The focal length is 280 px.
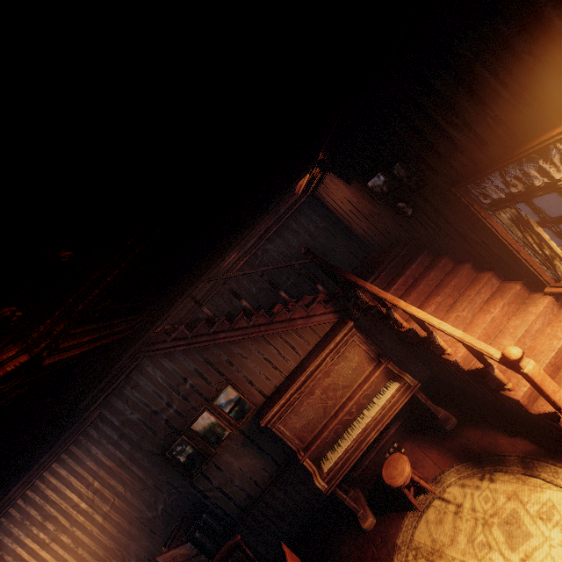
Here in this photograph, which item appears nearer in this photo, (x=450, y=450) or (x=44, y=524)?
(x=450, y=450)

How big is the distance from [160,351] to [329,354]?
2645mm

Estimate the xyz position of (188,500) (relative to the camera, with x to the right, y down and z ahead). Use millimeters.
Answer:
(-1880, 4464, 5703)

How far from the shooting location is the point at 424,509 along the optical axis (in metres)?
3.30

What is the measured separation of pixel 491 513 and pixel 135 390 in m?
4.72

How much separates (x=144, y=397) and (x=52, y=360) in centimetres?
281

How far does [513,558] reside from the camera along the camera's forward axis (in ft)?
8.00

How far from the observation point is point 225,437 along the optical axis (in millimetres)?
4531

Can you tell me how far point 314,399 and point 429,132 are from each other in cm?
366

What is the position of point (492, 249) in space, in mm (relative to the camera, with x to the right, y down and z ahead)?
(2611, -385, 3475)

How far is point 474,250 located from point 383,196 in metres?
1.43

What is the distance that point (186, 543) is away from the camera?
447 centimetres

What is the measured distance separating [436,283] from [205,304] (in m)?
4.24

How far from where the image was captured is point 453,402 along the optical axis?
409cm

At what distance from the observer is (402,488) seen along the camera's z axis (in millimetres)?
3344

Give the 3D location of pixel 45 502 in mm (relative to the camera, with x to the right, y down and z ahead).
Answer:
(-4562, 4291, 5438)

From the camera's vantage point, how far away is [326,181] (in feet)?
17.0

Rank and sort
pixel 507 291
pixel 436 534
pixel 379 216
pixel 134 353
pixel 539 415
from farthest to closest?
pixel 379 216 → pixel 134 353 → pixel 507 291 → pixel 436 534 → pixel 539 415

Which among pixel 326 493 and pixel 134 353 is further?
pixel 134 353

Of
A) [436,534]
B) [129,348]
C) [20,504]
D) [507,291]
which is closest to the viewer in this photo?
[436,534]

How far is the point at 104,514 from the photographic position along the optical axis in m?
5.54

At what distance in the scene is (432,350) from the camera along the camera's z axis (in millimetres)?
3742
